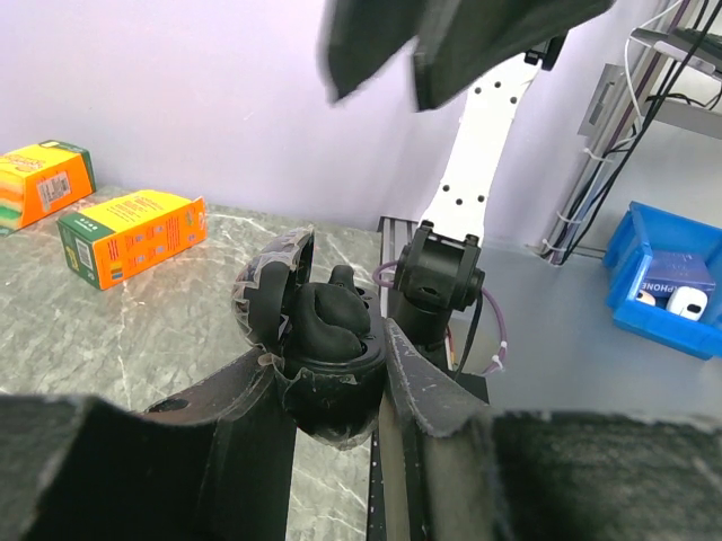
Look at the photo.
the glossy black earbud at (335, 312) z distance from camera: 4 inches
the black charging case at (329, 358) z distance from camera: 4 inches
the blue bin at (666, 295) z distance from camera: 26 inches
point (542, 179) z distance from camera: 28 inches
